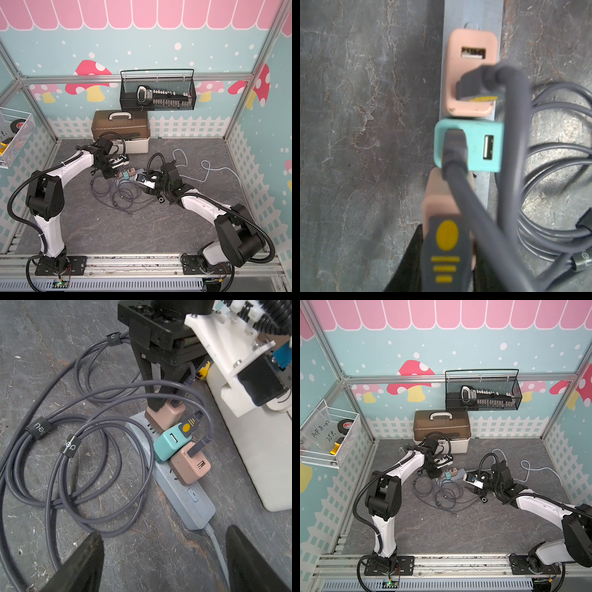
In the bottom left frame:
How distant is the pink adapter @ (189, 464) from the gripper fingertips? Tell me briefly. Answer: 0.14 metres in a straight line.
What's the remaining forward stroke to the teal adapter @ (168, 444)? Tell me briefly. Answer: The teal adapter @ (168, 444): 0.14 metres.
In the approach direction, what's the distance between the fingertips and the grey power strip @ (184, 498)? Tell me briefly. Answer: Roughly 0.13 metres.
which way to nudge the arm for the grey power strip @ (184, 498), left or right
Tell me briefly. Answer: Right, judging by the image.
